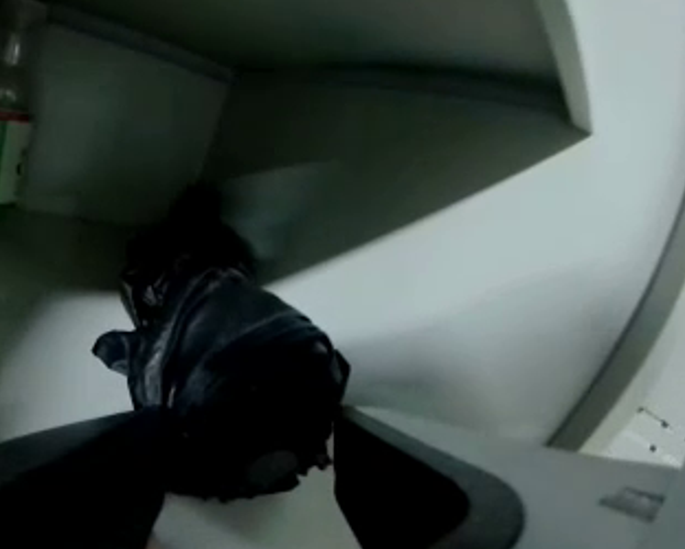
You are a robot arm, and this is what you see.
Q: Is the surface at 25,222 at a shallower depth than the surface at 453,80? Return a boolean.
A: false
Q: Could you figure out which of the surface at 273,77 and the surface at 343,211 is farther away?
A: the surface at 273,77
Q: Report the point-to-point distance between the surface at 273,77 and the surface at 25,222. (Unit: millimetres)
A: ~277 mm
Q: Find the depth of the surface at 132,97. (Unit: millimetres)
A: ~262 mm
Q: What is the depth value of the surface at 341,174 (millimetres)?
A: ~224 mm
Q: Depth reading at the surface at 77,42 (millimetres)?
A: ~197 mm
